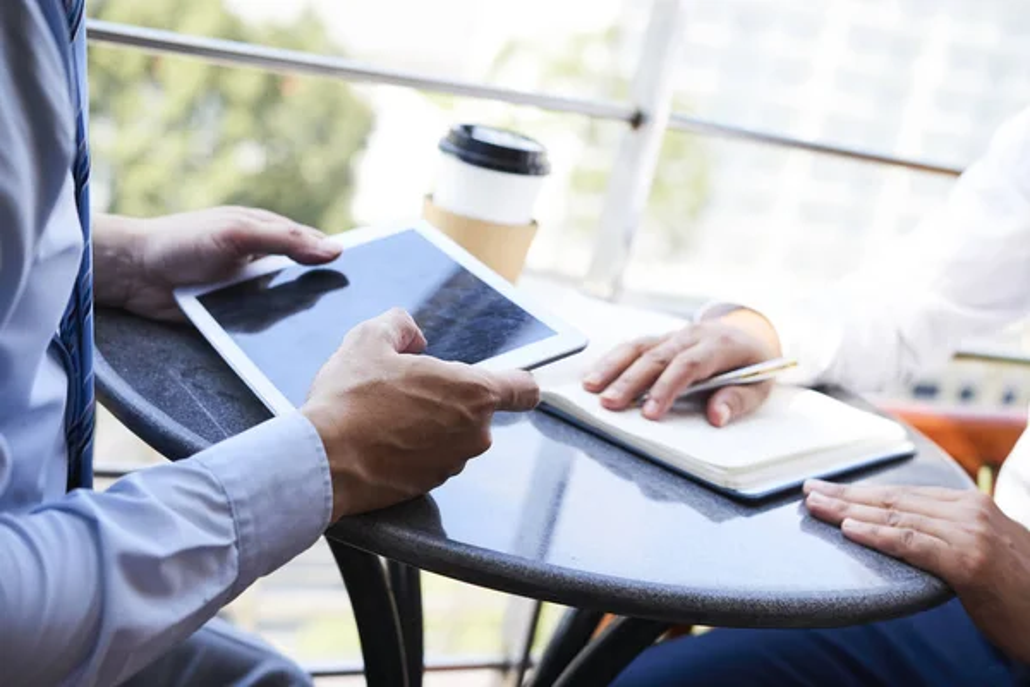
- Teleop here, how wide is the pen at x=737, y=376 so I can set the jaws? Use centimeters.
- Approx. 1.0 centimeters.
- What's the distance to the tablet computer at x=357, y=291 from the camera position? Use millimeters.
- Approx. 1053 millimeters.
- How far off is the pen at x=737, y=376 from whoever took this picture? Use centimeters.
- Approx. 107.6 centimeters.
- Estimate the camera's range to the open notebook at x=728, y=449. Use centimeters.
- Approx. 100.6 centimeters.
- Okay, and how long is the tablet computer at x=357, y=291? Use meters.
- Approx. 0.253 meters.
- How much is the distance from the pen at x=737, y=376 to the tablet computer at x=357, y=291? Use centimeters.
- Approx. 26.1 centimeters.
